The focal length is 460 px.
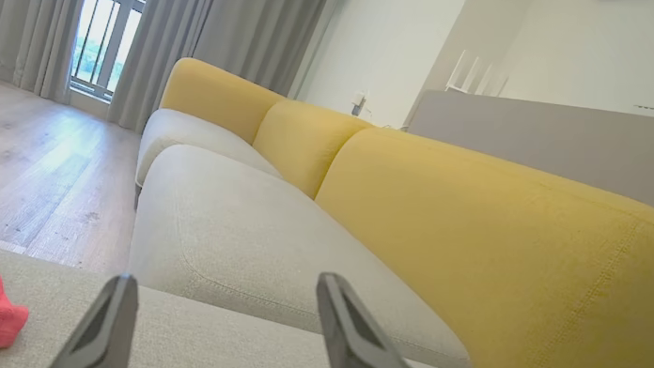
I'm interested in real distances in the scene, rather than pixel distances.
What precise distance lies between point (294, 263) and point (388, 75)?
5.892 ft

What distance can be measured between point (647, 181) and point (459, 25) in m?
1.137

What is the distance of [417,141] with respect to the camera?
1.478 metres

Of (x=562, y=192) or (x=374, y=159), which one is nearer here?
(x=562, y=192)

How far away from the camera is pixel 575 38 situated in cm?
187.9

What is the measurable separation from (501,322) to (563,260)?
0.145 m

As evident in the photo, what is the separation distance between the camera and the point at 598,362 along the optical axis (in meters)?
0.812

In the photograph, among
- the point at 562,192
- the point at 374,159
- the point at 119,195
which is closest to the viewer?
the point at 562,192

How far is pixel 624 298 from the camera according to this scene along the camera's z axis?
793 mm

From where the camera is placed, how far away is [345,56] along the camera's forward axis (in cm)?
304.2

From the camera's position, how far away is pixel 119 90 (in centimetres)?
340.8

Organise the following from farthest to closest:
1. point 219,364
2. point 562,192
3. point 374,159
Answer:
point 374,159 > point 562,192 > point 219,364

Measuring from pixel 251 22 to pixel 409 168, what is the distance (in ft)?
8.893

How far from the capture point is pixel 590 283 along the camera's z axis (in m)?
0.800

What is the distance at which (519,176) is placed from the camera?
1.060 m

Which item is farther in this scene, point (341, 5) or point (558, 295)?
point (341, 5)

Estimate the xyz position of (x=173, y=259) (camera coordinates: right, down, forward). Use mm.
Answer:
(-226, 110, 652)

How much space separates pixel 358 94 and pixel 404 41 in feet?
1.157

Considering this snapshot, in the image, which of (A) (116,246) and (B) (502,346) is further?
(A) (116,246)

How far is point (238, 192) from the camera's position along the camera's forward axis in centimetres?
107.7

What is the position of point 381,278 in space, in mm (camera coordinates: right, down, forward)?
(108, 191, 957)

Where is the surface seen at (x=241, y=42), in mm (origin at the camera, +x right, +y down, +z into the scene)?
(-662, -1084, 3654)

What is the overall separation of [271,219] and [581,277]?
54.4cm
